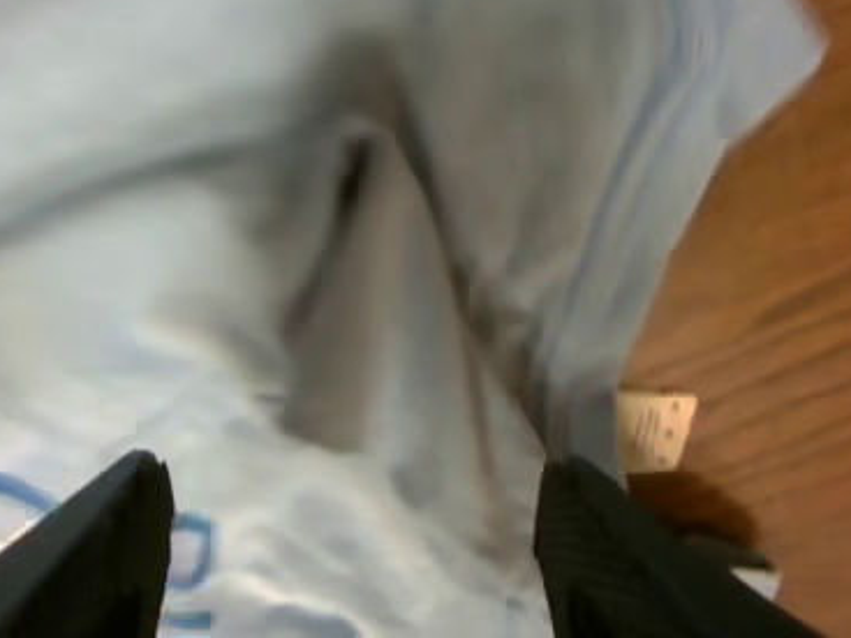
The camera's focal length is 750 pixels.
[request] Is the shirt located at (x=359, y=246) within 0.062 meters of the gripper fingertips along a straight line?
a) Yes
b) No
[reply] b
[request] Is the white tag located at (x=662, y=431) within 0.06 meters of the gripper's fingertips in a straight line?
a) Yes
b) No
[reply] b
